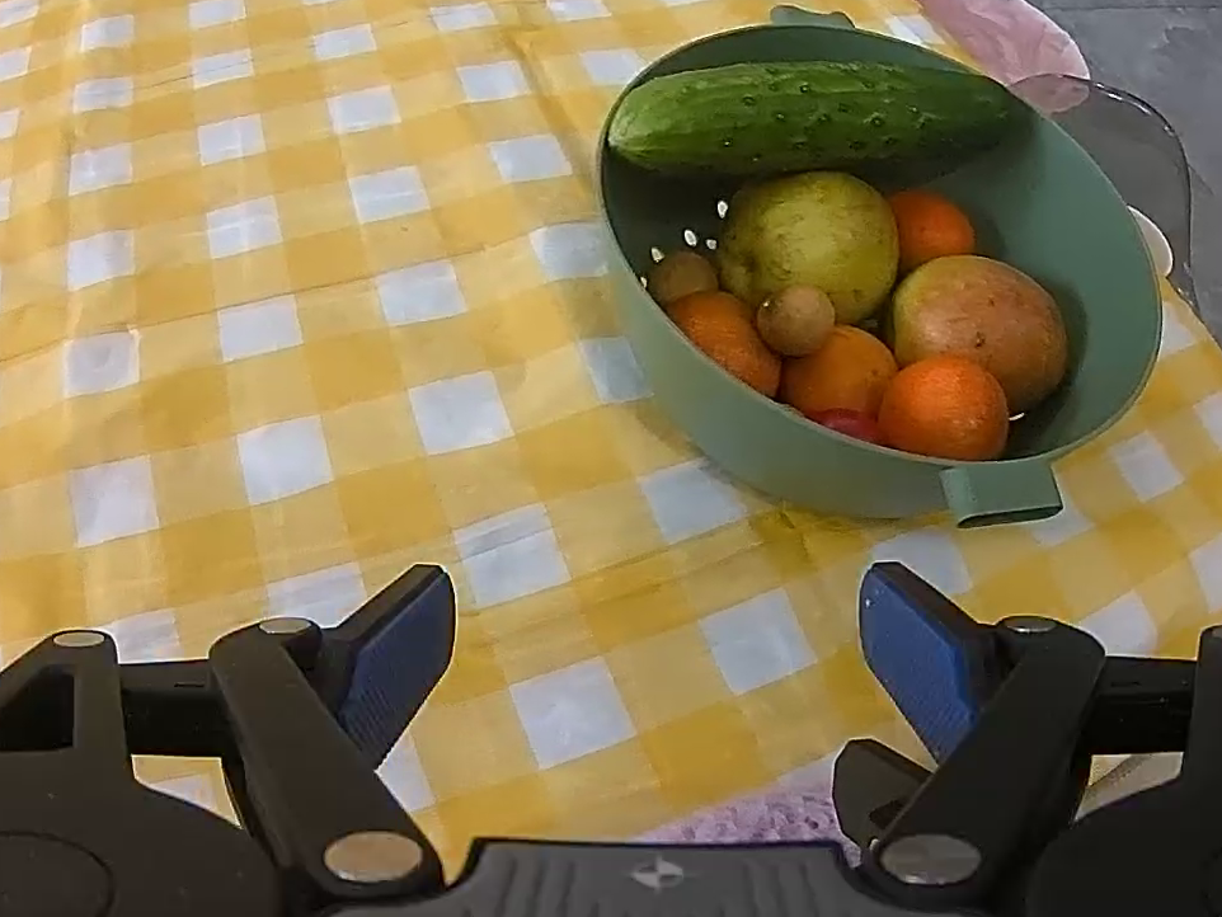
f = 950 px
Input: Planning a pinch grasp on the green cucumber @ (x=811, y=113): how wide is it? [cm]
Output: 3.7 centimeters, roughly.
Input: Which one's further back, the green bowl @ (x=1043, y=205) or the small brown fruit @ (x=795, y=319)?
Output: Farther: the green bowl
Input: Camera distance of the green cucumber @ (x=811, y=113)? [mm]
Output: Roughly 304 millimeters.
